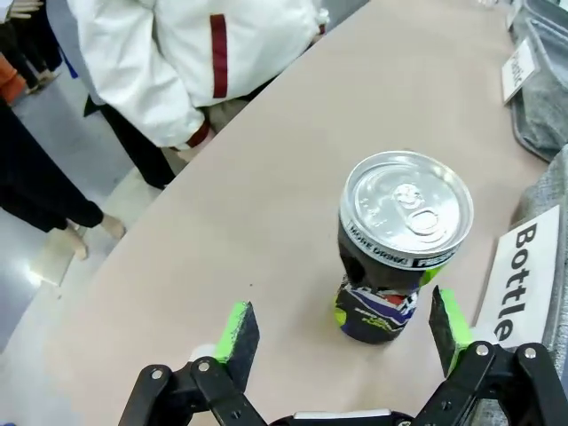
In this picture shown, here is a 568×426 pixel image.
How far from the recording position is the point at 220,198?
281 mm

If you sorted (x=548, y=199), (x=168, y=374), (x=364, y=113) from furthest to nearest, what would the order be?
1. (x=364, y=113)
2. (x=548, y=199)
3. (x=168, y=374)

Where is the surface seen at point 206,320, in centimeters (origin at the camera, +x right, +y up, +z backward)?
(-5.7, -7.6, -22.3)

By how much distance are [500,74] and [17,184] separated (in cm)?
124.3

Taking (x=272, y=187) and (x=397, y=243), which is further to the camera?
(x=272, y=187)

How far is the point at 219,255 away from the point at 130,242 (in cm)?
8.4

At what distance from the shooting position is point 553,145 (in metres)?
0.27

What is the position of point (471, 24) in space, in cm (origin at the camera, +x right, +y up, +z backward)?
(38.1, 39.3, -48.8)

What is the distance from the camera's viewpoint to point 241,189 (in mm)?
285

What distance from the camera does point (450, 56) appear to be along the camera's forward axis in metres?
0.41

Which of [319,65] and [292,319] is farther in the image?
[319,65]

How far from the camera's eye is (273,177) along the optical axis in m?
0.29

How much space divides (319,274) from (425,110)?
0.24 meters

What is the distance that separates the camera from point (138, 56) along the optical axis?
1.269 ft

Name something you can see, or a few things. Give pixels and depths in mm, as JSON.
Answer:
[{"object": "black can", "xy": [404, 240], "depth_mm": 110}]

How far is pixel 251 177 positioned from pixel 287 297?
0.12 m

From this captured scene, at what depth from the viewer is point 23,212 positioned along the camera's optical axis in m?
0.92

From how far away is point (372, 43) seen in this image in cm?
42.2
